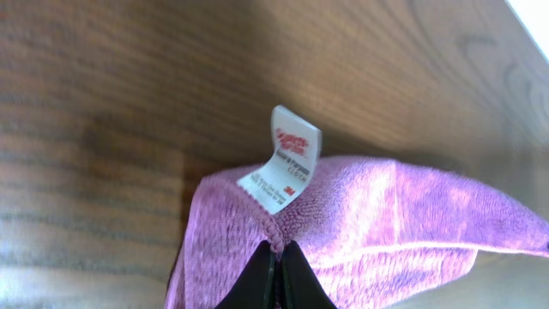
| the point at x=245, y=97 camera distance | 15.6 cm |
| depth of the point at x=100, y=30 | 11.6 cm |
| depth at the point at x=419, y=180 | 23.1 cm |
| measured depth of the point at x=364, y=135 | 21.5 cm |
